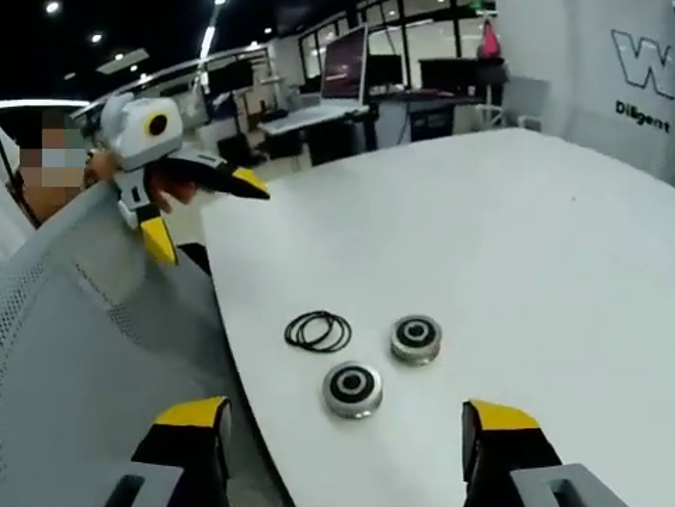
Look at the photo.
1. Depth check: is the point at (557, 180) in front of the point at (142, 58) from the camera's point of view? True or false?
True.
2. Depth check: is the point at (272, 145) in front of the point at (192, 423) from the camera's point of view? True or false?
False.
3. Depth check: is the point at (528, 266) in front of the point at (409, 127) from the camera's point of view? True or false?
True.
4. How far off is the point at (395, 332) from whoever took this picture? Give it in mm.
About 228mm.
